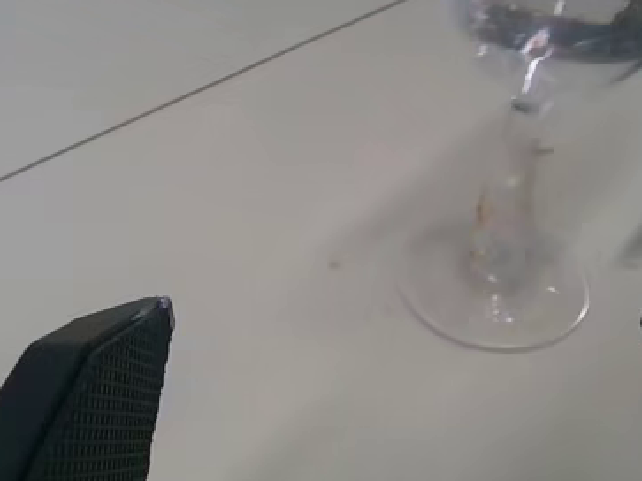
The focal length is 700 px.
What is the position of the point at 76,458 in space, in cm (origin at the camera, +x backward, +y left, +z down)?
(-6.9, 2.4, 2.1)

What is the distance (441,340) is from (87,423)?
18.3 cm

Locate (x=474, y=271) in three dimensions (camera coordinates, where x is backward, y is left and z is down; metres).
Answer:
(-0.266, -0.059, 0.012)

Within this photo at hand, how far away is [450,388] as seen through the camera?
227 millimetres

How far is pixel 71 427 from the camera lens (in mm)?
68

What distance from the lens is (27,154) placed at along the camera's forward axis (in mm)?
322

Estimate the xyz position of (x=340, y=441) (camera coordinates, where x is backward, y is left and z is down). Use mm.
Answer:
(-210, -6, 61)

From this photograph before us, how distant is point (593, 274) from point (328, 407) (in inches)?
4.62

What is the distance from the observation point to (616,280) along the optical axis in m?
0.260

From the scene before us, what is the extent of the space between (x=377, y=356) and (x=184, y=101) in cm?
18.5

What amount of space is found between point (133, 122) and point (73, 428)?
290 millimetres

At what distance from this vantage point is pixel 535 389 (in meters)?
0.225

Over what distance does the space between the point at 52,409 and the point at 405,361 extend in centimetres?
17.8

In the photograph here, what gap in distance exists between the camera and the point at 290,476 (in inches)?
7.90

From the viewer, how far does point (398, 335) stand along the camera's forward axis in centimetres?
24.4

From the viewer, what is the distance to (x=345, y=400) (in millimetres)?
222

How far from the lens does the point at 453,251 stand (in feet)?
0.907

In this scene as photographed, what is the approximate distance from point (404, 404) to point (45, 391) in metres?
0.165
